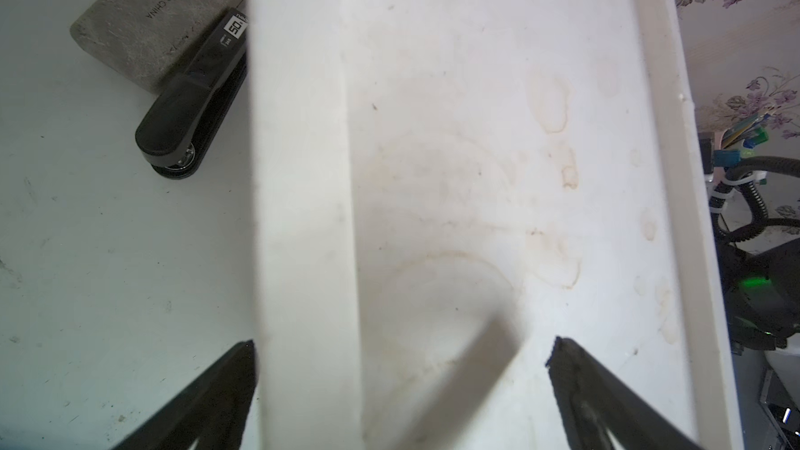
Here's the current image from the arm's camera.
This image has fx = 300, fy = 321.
Q1. Tell me the sideways offset of the stapler at [190, 106] relative to the end effector. A rough figure will do.
A1. 17 cm left

Q2. Approach-axis distance from fingertips to the stapler at [190, 106], please. A rough figure will do.
A2. 17 cm

